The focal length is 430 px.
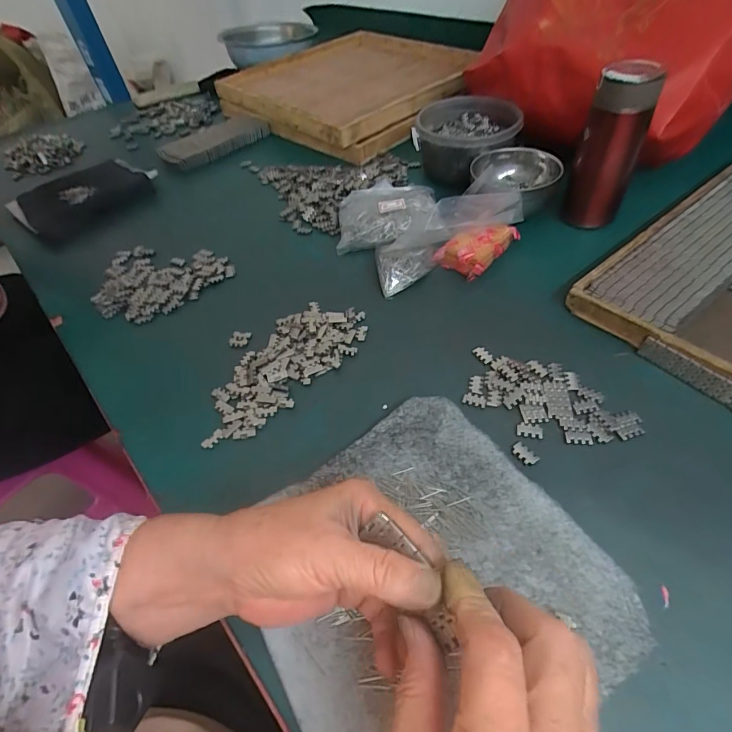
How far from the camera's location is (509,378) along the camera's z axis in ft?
1.266

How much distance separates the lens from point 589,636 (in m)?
0.254

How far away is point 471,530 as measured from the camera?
299 mm

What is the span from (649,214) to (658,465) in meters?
0.371

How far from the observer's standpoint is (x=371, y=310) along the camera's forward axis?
18.90 inches

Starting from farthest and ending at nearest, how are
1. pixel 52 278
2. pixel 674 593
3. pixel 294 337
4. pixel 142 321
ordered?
pixel 52 278 > pixel 142 321 > pixel 294 337 > pixel 674 593

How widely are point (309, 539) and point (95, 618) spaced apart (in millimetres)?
121

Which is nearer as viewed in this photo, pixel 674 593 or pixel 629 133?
pixel 674 593

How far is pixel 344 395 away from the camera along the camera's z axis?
0.397 m

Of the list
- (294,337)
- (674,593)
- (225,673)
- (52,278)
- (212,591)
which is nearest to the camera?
(212,591)

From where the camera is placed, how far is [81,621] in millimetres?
219

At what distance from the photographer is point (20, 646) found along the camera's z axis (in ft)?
0.734

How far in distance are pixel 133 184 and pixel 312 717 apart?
2.545ft

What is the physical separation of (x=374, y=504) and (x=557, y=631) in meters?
0.101

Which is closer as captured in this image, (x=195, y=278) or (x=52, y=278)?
(x=195, y=278)

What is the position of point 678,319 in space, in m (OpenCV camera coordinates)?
(0.285, -0.042, 0.391)

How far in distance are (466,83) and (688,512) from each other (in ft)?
2.403

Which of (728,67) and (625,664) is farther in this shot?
(728,67)

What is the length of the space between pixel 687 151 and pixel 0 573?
802 mm

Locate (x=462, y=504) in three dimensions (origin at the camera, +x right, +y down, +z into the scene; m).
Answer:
(0.070, 0.100, 0.311)

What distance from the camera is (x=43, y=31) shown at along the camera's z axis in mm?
1852

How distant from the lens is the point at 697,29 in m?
0.459

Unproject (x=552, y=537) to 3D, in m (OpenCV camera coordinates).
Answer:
(0.127, 0.117, 0.291)
